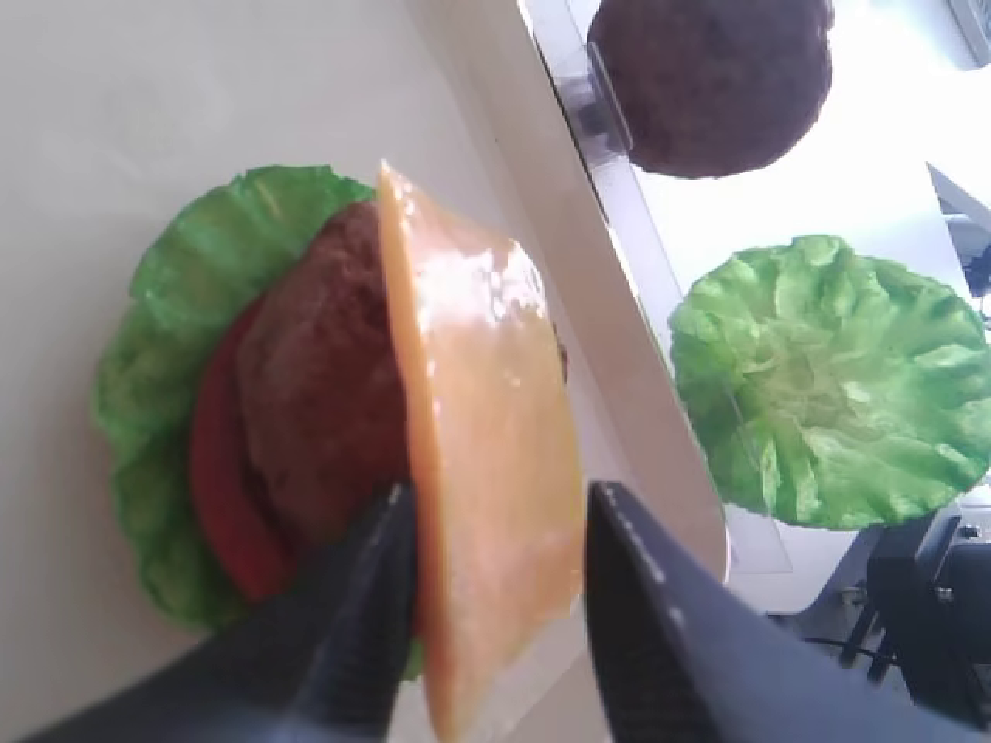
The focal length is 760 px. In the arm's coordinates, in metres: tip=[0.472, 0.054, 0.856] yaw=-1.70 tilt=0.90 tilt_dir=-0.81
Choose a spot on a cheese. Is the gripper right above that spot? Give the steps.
Cheese: pixel (473, 403)
Going straight down, the gripper lands at: (503, 512)
Offset right in the picture ≈ -0.009 m
Offset up in the picture ≈ 0.015 m
Picture right, in the arm's axes = (cos(yaw), sin(yaw)) = (cos(-1.70), sin(-1.70)) = (-0.129, -0.992)
Picture up, in the arm's axes = (-sin(yaw), cos(yaw)) = (0.992, -0.129)
Move = offset right * picture right + offset up * picture up = -0.009 * (-0.129, -0.992) + 0.015 * (0.992, -0.129) = (0.016, 0.007) m
New position = tip + move = (0.472, 0.054) + (0.016, 0.007) = (0.488, 0.061) m
Length of the move = sqrt(0.016^2 + 0.007^2) = 0.017 m
Lined up (within 0.02 m)? 0.017 < 0.02, so yes
